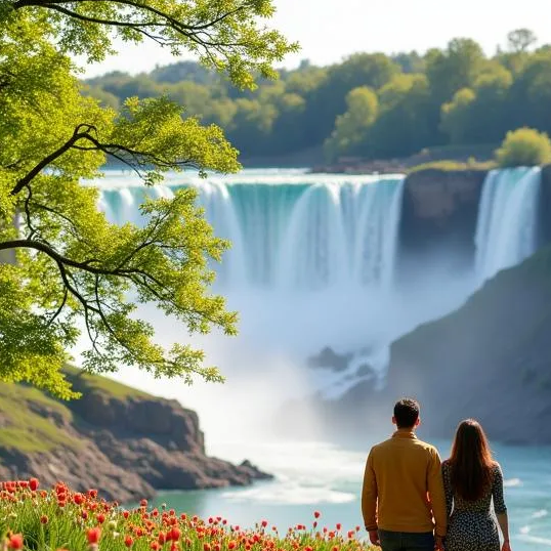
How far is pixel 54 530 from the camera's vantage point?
10153 mm

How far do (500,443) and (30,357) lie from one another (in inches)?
2569

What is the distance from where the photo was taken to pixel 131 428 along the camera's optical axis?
6467 centimetres

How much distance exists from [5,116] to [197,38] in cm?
287

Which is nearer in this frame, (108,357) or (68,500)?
(68,500)

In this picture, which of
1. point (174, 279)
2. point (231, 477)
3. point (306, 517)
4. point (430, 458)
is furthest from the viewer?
point (231, 477)

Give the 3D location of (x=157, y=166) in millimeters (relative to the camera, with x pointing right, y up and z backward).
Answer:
(-1653, 1526, -17258)

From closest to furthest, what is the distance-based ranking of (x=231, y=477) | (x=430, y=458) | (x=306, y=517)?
(x=430, y=458)
(x=306, y=517)
(x=231, y=477)

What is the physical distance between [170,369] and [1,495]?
17.4 ft

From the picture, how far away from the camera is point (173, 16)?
52.4ft

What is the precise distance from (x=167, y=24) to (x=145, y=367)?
15.0ft

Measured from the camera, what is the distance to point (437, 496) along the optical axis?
10.0 metres

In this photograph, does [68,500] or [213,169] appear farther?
[213,169]

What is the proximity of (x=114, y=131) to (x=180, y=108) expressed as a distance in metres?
1.01

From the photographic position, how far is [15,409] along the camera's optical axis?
6164 centimetres

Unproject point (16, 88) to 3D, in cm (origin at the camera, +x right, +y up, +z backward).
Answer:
(-347, 251, -1673)

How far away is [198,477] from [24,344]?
1828 inches

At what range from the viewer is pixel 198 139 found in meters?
16.8

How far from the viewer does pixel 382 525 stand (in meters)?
10.2

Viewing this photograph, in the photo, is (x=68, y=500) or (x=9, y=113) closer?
(x=68, y=500)

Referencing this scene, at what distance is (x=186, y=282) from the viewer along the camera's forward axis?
54.1 feet

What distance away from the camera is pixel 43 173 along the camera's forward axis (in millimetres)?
18062

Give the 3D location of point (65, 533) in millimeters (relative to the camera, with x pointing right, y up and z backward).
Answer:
(-1794, -2201, -10349)
